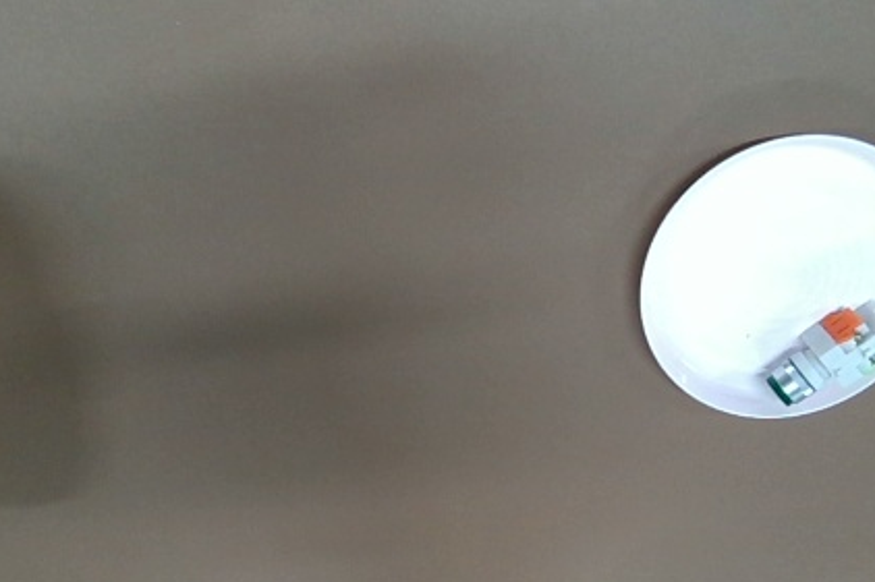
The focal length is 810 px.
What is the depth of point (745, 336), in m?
0.526
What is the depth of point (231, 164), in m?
0.494
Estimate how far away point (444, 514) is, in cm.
60.4
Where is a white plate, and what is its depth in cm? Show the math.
Location: (805, 226)
Endpoints: (793, 137), (793, 415)
Span in the image = 415 - 137 = 278 px
Real span ≈ 17.8 cm
Depth = focal length · real span / span in the image = 810 · 17.8 / 278 = 51.9 cm
